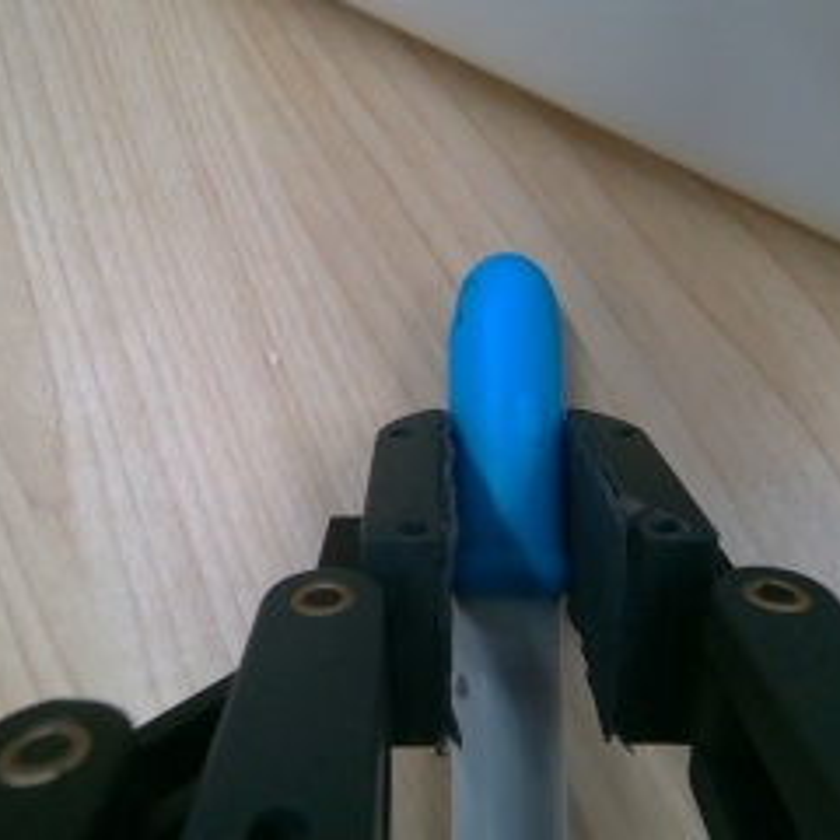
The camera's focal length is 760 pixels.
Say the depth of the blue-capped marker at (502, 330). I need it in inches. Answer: About 3.7 in
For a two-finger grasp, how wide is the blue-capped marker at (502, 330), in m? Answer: About 0.013 m
